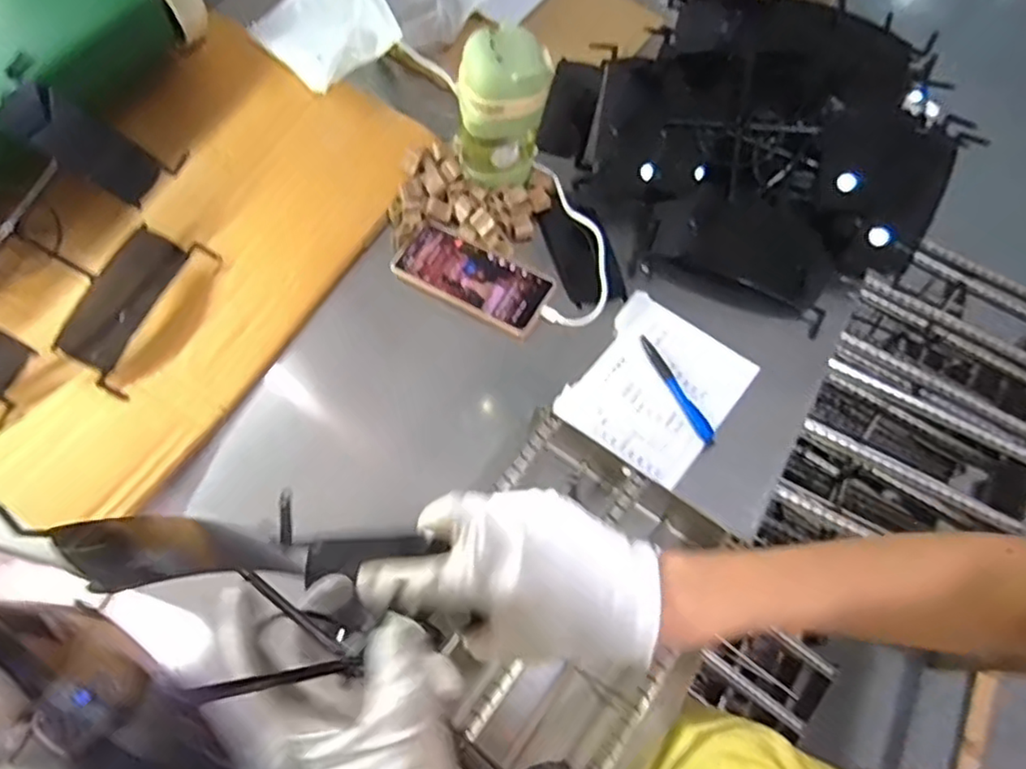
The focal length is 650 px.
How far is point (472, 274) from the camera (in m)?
0.675
